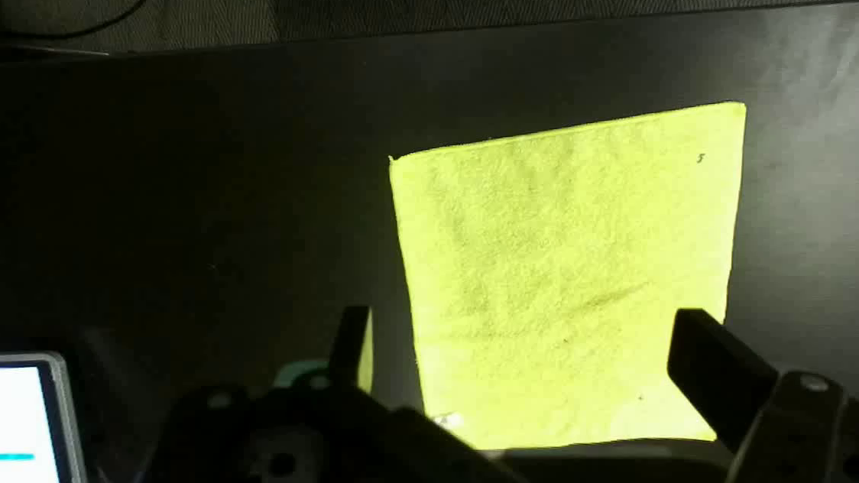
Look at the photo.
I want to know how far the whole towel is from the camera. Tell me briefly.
Maybe 22.0 inches.
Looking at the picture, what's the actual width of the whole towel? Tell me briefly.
It measures about 12.6 inches.
